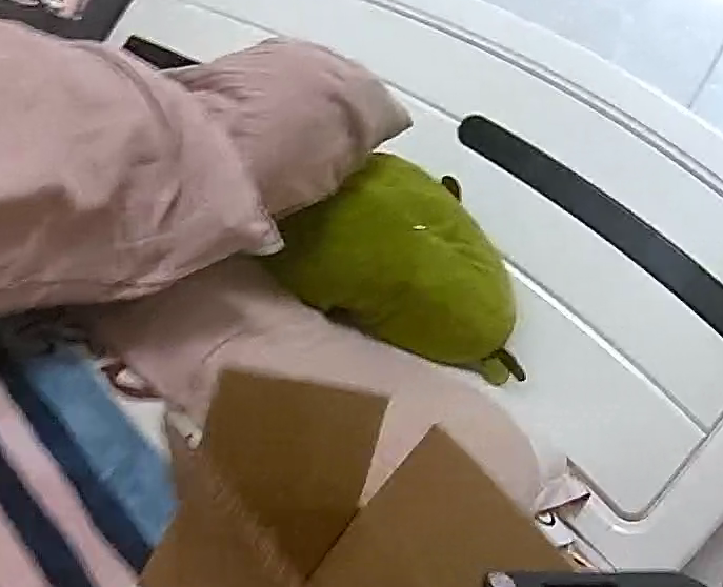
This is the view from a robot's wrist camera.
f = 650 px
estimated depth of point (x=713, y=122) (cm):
89.5
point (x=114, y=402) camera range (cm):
52.7
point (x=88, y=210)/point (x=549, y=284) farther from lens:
point (x=549, y=284)
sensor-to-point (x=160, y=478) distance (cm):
47.0
